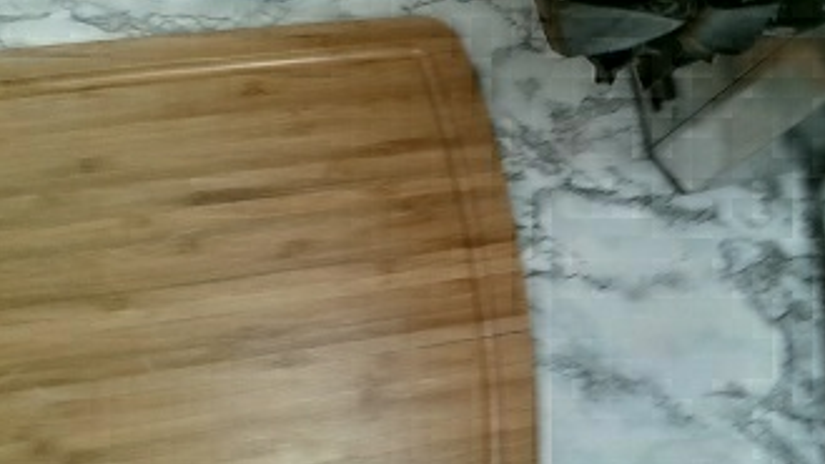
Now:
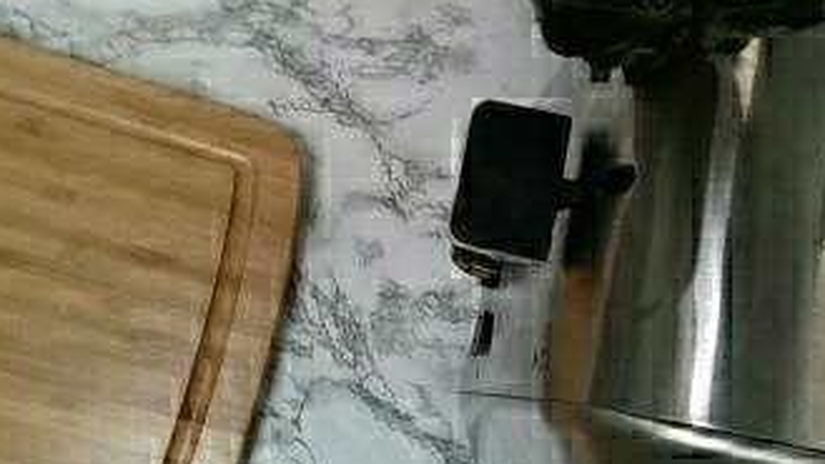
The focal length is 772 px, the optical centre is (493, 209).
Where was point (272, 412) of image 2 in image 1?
[518, 226]
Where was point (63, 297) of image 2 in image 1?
[345, 198]
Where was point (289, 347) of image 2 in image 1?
[508, 177]
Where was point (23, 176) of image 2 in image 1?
[270, 127]
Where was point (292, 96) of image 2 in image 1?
out of view
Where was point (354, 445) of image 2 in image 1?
[585, 225]
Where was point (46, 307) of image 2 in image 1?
[337, 210]
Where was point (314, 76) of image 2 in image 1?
out of view
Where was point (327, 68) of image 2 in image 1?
out of view
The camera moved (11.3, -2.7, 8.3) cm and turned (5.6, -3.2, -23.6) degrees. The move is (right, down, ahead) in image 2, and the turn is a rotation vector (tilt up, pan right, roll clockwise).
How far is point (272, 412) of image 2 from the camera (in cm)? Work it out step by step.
Same point in image 1: (518, 226)
Lens distortion: small
With the camera's turn undone = (518, 226) rotated by (-5.6, 3.2, 23.6) degrees = (536, 317)
Disparity in x = 536 - 272 = 264 px
Pixels from centre = 536 - 493 = 43 px
Depth = (focal length * move right - pixels from centre * move ahead) / disparity = (772 * 11.3 - 43 * 8.3) / 264 = (8723.6 - 356.9) / 264 = 8366.7 / 264 = 31.7 cm
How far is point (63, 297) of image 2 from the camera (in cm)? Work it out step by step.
Same point in image 1: (345, 198)
Lens distortion: small
With the camera's turn undone = (345, 198) rotated by (-5.6, 3.2, 23.6) degrees = (389, 222)
Disparity in x = 389 - 63 = 326 px
Pixels from centre = 389 - 493 = -104 px
Depth = (focal length * move right - pixels from centre * move ahead) / disparity = (772 * 11.3 - (-104) * 8.3) / 326 = (8723.6 - (-863.2)) / 326 = 9586.8 / 326 = 29.4 cm
